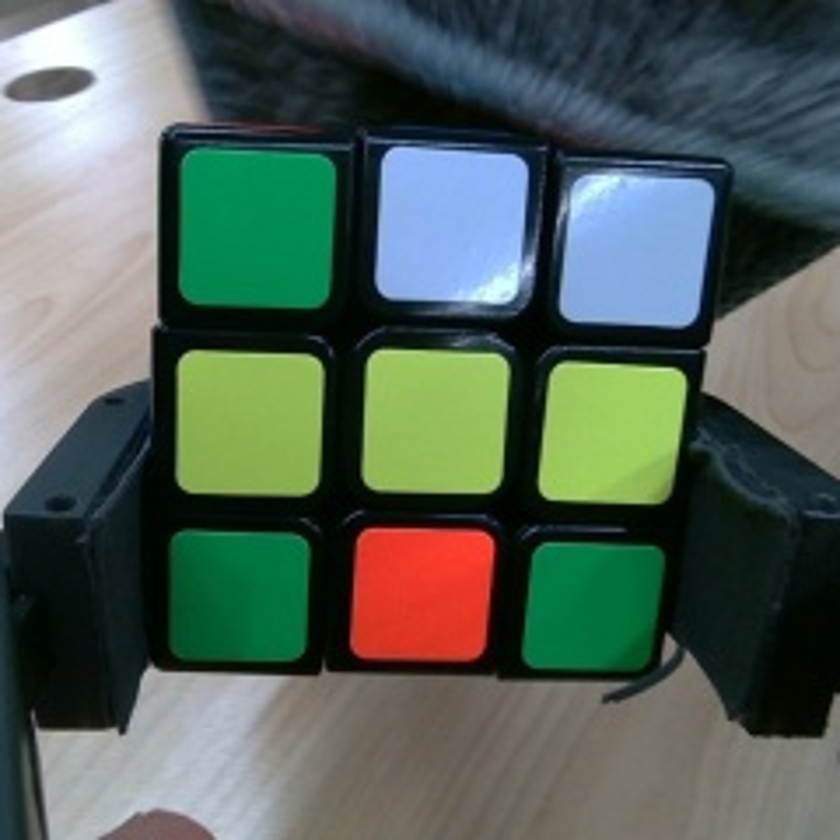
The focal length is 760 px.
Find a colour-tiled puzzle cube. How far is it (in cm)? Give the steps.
Position in the image: (439, 288)
Endpoints: (426, 670), (447, 135)
Size in pixels = √((447 − 426)² + (670 − 135)²) = 535 px
Physical size ≈ 5.8 cm
Depth = focal length × physical size ÷ size in pixels = 760 × 5.8 ÷ 535 = 8.2 cm
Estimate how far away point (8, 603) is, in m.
0.068
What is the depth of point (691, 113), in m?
0.098
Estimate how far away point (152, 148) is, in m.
0.348
